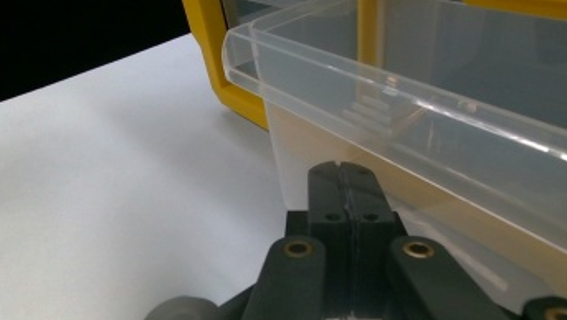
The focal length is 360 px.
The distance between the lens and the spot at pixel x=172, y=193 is 22 centimetres.
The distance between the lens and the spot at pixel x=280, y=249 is 7 centimetres.
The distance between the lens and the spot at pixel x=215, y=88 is 27 centimetres.
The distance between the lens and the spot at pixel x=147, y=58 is 40 centimetres.
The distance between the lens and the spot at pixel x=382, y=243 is 8 centimetres.
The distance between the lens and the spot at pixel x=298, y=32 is 12 centimetres.
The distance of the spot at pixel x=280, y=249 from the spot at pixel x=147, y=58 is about 38 centimetres.
